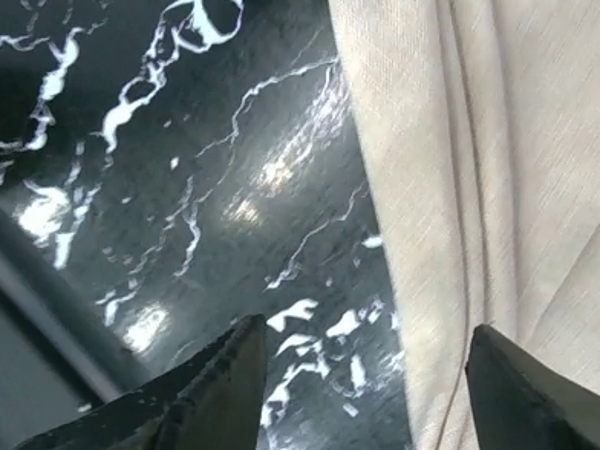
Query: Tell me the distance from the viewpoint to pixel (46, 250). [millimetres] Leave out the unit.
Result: 284
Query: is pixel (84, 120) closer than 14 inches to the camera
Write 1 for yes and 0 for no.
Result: 1
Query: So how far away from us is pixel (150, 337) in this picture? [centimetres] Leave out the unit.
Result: 26.9
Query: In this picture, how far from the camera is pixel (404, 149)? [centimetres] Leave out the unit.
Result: 20.8
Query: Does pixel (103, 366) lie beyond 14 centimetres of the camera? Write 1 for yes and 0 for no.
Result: 1
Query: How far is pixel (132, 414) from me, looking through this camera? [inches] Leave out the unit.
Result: 3.5
